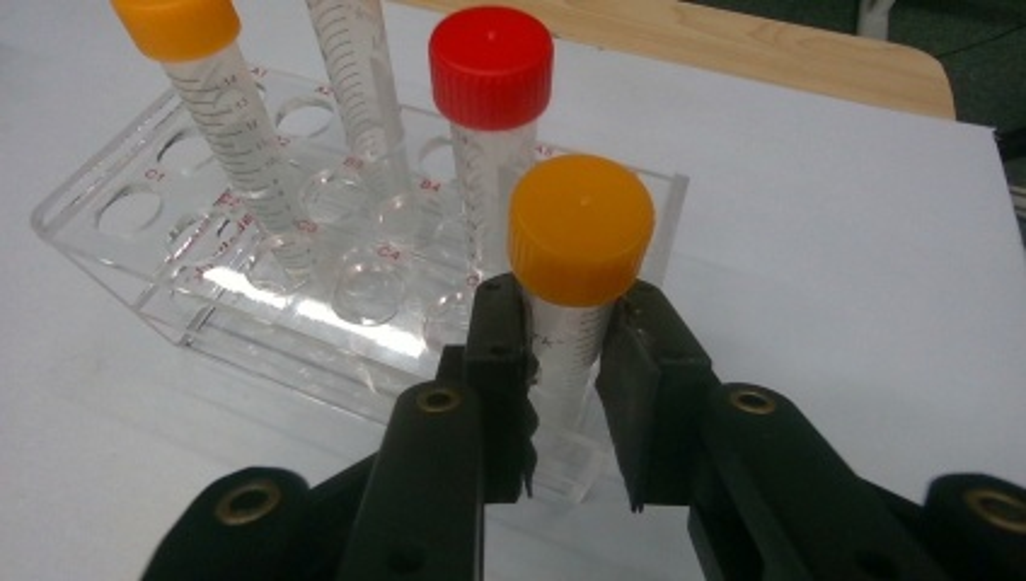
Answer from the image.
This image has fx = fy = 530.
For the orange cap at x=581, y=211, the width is 1.6 cm.
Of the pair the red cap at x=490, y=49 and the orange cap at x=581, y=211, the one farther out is the red cap.
